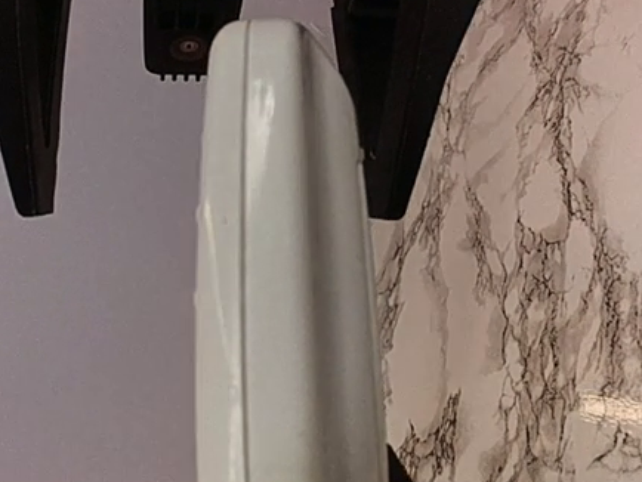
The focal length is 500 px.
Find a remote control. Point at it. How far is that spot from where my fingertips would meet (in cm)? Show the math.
Where the fingertips would meet: at (313, 466), depth ~ 9.3 cm
Remote control: at (286, 328), depth ~ 5.2 cm
Ahead = object depth - fingertip depth = 5.2 - 9.3 = -4.1 cm
Right of the fingertips ~ -0.3 cm
Down from the fingertips ~ -4.0 cm
Distance = sqrt(ahead**2 + right**2 + down**2) = sqrt((-4.1)**2 + (-0.3)**2 + (-4.0)**2) = 5.7 cm
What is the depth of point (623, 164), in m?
0.321
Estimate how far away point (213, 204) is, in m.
0.059
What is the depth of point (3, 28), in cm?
7.1
